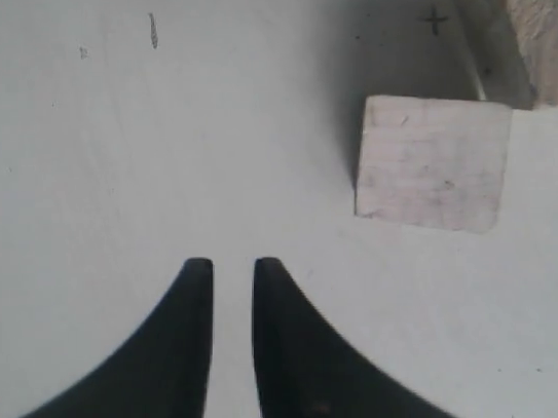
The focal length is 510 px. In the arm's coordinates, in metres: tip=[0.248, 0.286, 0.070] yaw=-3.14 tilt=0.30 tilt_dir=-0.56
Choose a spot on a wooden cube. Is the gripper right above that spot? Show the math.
Wooden cube: at (432, 166)
Going straight down, the gripper lands at: (287, 198)
Gap right in the image ≈ 0.047 m
Gap up in the image ≈ 0.025 m
Image right, in the arm's axes = (cos(yaw), sin(yaw)) = (cos(-3.14), sin(-3.14)) = (-1.000, -0.002)
Image up, in the arm's axes = (-sin(yaw), cos(yaw)) = (0.002, -1.000)
Move = gap right × image right + gap up × image up = 0.047 × (-1.000, -0.002) + 0.025 × (0.002, -1.000) = (-0.047, -0.025) m
Goal = tip + move = (0.248, 0.286) + (-0.047, -0.025) = (0.201, 0.261) m
Length of the move = √((-0.047)² + (-0.025)²) = 0.053 m
Lined up (within 0.02 m)? 0.053 ≥ 0.02, so no
